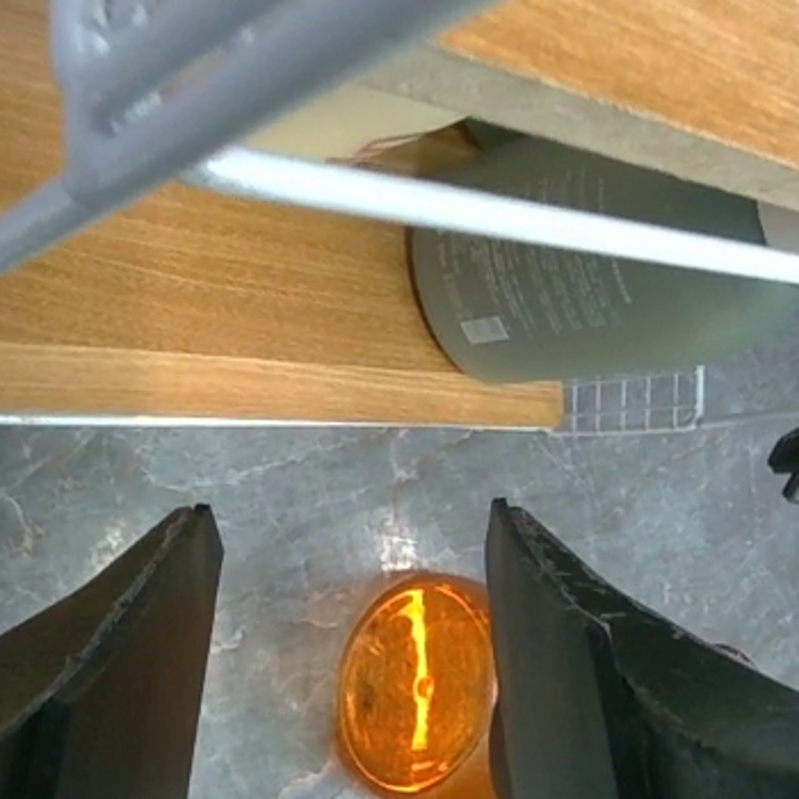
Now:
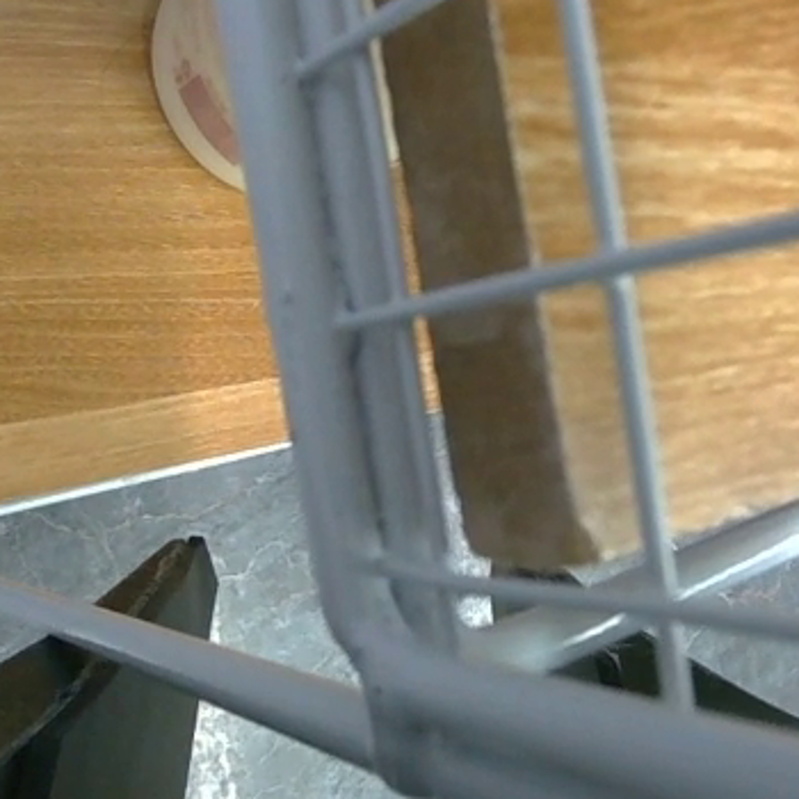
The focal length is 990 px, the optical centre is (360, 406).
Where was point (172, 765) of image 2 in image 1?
on the gripper
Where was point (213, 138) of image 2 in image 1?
out of view
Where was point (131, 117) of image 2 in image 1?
out of view
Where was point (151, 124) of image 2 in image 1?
out of view
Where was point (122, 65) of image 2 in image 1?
out of view
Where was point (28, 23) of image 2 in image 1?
out of view
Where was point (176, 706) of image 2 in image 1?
on the gripper
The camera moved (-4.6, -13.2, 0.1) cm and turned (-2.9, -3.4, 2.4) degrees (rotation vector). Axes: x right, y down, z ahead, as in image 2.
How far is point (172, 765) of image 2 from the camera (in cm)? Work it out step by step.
Same point in image 1: it moves with the camera, so can't triangulate
Estimated depth ≈ 9.9 cm
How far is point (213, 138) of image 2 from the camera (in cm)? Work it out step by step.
Same point in image 1: out of view, so can't triangulate
Estimated depth ≈ 27.6 cm
